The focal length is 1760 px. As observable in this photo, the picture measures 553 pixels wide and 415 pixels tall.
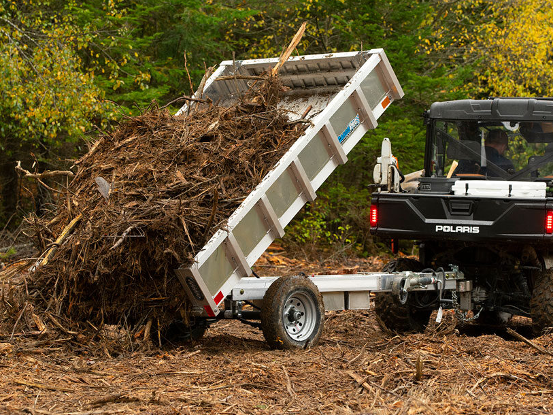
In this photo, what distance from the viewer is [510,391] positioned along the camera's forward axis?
13598 mm

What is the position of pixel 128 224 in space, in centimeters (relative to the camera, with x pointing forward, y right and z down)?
(1543, -130, 15)

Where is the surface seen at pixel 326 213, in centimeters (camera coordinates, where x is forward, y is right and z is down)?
(3609, 102, 12)

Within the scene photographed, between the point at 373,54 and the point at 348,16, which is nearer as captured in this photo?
the point at 373,54

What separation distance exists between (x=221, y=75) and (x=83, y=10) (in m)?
14.0

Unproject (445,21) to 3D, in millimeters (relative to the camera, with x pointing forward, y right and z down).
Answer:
(43289, 4173, -4584)

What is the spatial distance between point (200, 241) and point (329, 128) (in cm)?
273

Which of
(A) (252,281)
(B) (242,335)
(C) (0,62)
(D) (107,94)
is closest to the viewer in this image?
(A) (252,281)

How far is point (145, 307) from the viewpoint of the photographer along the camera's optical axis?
53.5 ft

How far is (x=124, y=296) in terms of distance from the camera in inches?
637

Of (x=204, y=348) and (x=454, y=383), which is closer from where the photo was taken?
(x=454, y=383)

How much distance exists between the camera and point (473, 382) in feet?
46.1

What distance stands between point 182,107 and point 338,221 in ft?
55.5

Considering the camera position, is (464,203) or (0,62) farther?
(0,62)

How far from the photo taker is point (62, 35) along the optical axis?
31.2 meters

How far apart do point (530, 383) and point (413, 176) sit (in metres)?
8.34

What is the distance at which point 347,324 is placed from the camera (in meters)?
21.7

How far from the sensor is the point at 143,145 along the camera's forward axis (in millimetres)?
17923

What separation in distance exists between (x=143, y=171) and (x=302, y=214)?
65.9ft

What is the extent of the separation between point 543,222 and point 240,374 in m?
4.26

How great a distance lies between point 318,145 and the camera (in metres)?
18.0

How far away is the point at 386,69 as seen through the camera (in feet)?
64.3

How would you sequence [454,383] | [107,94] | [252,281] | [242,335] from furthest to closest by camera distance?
[107,94], [242,335], [252,281], [454,383]
